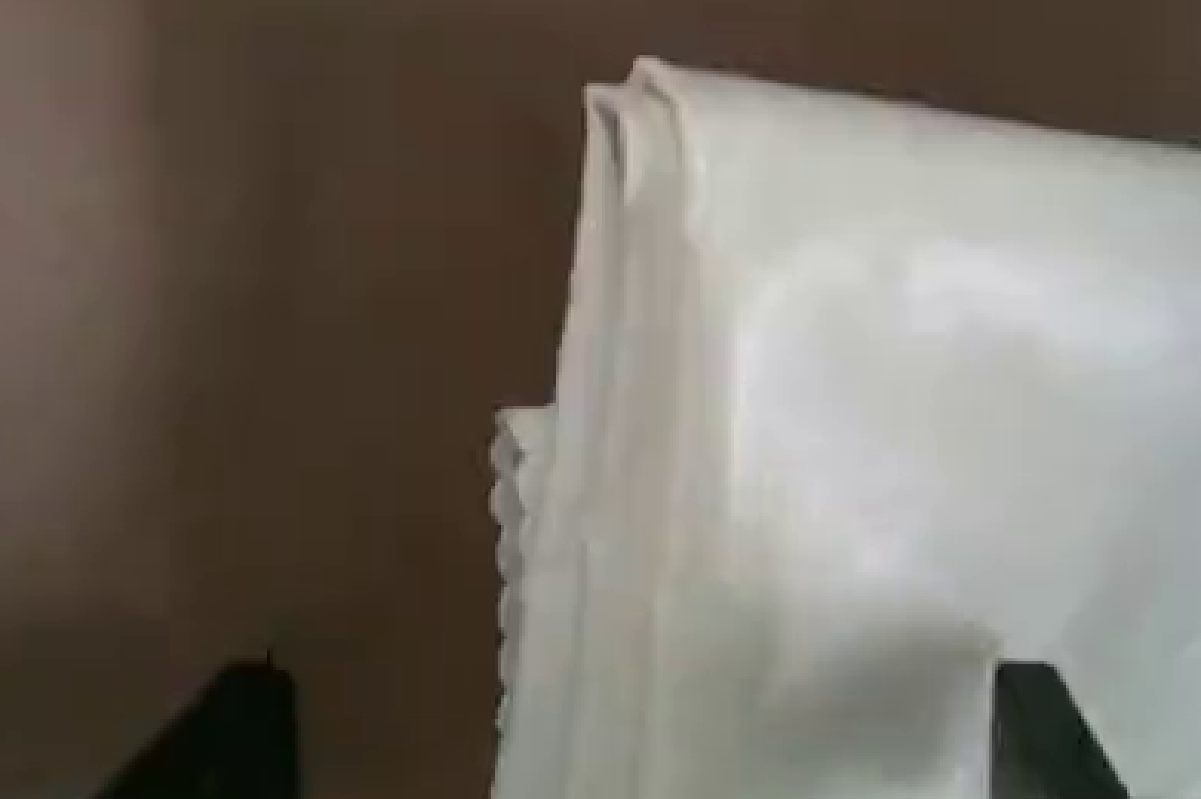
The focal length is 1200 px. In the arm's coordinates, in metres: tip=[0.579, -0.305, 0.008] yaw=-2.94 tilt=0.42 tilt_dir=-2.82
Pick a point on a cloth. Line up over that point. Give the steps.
Cloth: pixel (1138, 520)
Spot straight below the gripper: (651, 680)
Gap right in the picture: about 0.068 m
Gap up in the picture: about 0.018 m
Picture right, in the arm's axes = (cos(yaw), sin(yaw)) = (cos(-2.94), sin(-2.94)) = (-0.980, -0.200)
Picture up, in the arm's axes = (-sin(yaw), cos(yaw)) = (0.200, -0.980)
Move = gap right * picture right + gap up * picture up = 0.068 * (-0.980, -0.200) + 0.018 * (0.200, -0.980) = (-0.063, -0.031) m
Goal = tip + move = (0.579, -0.305) + (-0.063, -0.031) = (0.516, -0.336) m
Distance to move = sqrt((-0.063)^2 + (-0.031)^2) = 0.070 m
Lined up before the move (within 0.02 m)? 0.070 >= 0.02, so no
